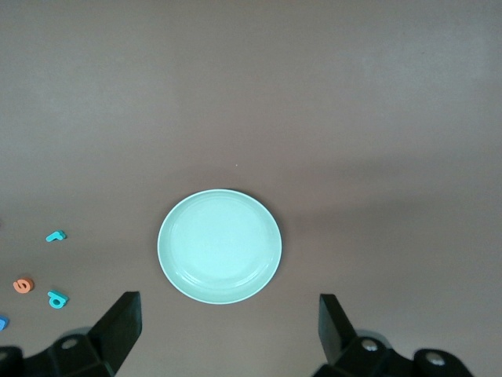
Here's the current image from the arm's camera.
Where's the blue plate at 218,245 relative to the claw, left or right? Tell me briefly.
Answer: The blue plate at 218,245? left.
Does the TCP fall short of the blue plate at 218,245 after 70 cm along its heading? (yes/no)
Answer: no
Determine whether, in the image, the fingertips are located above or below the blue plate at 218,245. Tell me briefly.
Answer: The fingertips appear below the blue plate at 218,245 in the image.
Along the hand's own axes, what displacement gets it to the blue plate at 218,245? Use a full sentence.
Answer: It's 4.3 cm to the left, 7.2 cm down and 33.6 cm forward.
